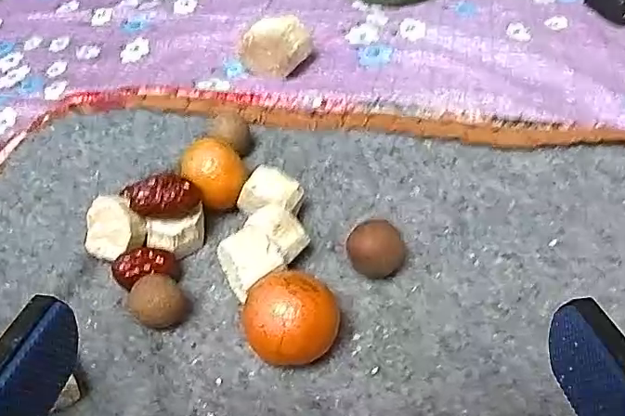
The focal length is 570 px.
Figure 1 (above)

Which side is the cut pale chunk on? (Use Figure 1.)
left
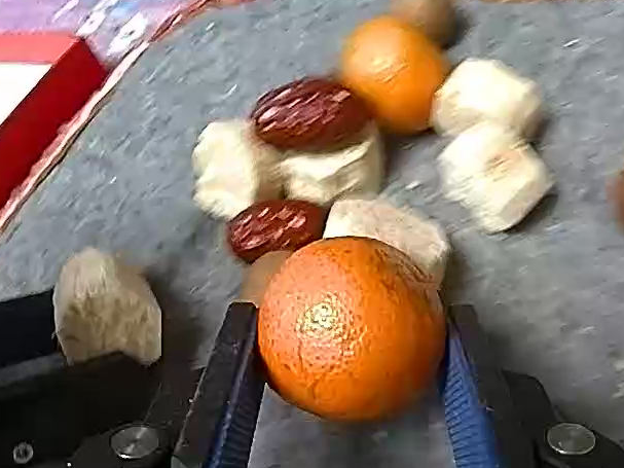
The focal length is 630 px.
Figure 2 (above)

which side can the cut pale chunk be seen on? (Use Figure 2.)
right
